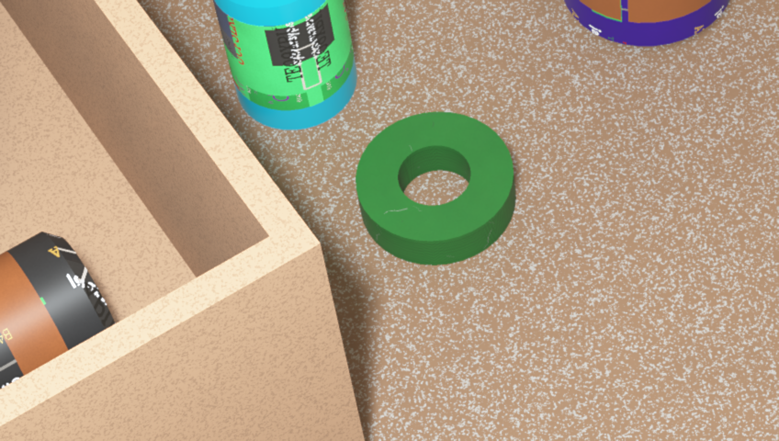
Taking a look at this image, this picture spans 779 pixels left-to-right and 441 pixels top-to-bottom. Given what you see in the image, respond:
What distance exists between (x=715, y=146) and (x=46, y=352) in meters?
0.309

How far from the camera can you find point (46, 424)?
2.859ft

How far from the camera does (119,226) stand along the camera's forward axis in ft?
3.627

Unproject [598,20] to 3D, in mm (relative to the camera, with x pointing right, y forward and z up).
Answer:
(95, 1125, 90)

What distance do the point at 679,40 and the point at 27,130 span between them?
0.987 ft

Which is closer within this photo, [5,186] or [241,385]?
[241,385]

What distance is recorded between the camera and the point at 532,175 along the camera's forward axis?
110.2cm

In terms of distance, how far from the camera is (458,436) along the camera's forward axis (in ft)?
3.383

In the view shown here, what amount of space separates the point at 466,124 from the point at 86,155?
6.88 inches

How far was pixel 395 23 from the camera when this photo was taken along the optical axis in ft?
3.802

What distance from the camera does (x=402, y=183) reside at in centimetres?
109.9

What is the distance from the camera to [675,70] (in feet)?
3.696

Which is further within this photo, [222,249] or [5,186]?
[5,186]

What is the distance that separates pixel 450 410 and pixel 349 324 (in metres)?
0.062

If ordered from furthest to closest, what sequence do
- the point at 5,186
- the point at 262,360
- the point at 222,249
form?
the point at 5,186, the point at 222,249, the point at 262,360

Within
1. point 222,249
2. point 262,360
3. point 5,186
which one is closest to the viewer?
point 262,360

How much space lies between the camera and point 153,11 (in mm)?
1178

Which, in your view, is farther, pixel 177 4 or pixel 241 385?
pixel 177 4

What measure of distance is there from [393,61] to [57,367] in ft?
1.073

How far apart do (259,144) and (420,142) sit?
79 mm

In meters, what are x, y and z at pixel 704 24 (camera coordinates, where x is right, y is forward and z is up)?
(0.143, 1.128, 0.089)

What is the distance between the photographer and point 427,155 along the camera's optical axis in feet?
3.604

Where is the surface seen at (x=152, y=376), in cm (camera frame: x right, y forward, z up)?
(-8.4, 88.7, -5.6)
